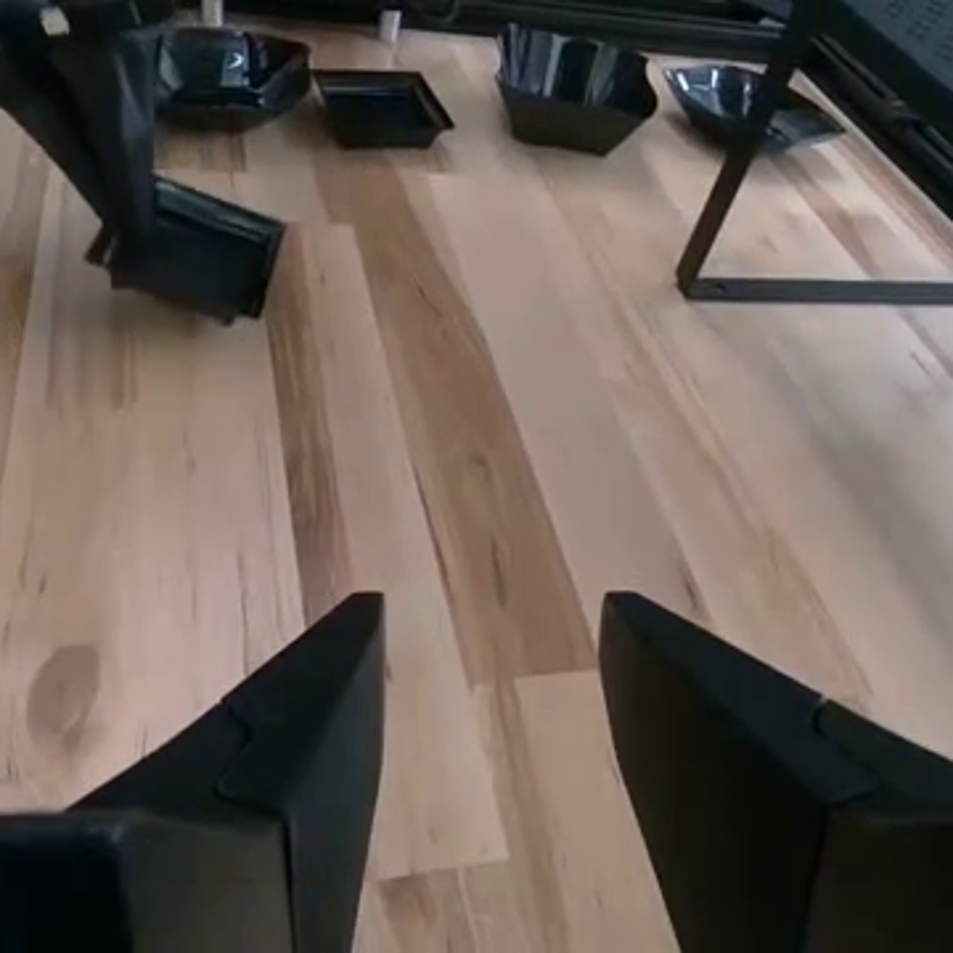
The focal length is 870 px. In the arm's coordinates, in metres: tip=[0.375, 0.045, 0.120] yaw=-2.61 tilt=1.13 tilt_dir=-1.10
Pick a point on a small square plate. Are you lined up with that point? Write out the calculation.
Small square plate: at (387, 115)
Spot straight below the gripper: (404, 934)
Error right in the image: about -0.019 m
Error up in the image: about 0.378 m
Image right, in the arm's axes = (cos(yaw), sin(yaw)) = (cos(-2.61), sin(-2.61)) = (-0.862, -0.507)
Image up, in the arm's axes = (-sin(yaw), cos(yaw)) = (0.507, -0.862)
Move = error right * image right + error up * image up = -0.019 * (-0.862, -0.507) + 0.378 * (0.507, -0.862) = (0.208, -0.316) m
Target = tip + move = (0.375, 0.045) + (0.208, -0.316) = (0.583, -0.271) m
Distance to move = sqrt(0.208^2 + (-0.316)^2) = 0.378 m
Lined up (within 0.02 m)? 0.378 >= 0.02, so no
